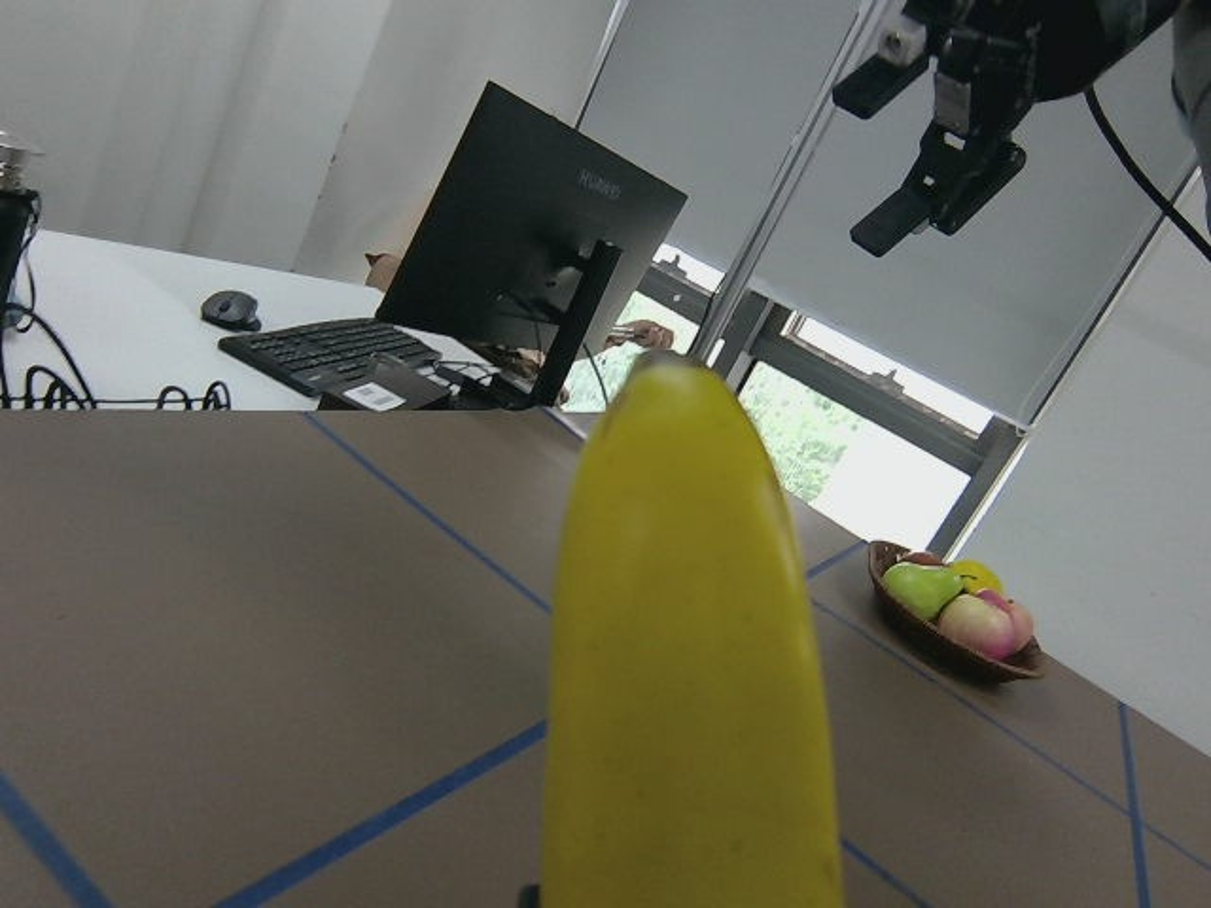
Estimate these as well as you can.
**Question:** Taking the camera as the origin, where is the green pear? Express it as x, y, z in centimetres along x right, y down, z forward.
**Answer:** 36.5, 14.9, 101.2

